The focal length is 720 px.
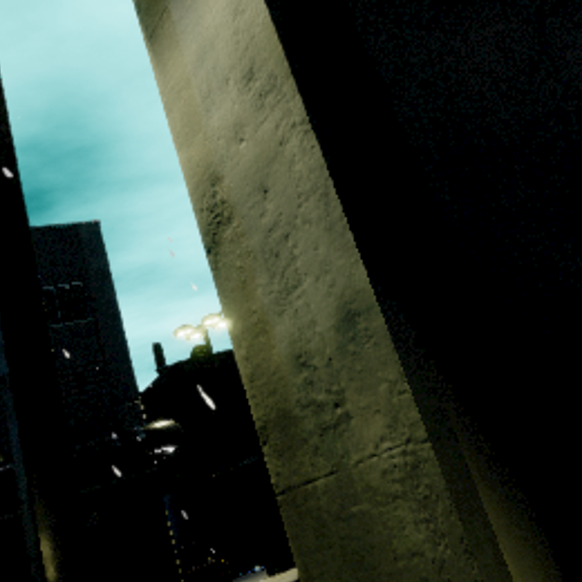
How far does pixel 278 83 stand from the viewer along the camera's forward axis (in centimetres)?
232

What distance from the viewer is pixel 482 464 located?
196 centimetres

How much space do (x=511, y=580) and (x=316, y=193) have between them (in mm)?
1162

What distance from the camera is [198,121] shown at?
9.31 feet

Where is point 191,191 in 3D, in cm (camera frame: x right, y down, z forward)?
(-40, -43, 296)

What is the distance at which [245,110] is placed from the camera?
2523 millimetres

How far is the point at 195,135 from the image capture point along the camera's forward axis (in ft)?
9.41

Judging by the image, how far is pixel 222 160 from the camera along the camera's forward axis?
2.71 m

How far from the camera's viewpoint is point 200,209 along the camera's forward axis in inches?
115

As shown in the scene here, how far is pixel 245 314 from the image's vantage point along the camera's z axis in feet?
8.94

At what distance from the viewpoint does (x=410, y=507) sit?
209 cm

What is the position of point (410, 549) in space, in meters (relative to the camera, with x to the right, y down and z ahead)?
(0.34, 0.68, 2.12)

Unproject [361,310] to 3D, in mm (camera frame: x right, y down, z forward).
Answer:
(214, 39, 2134)
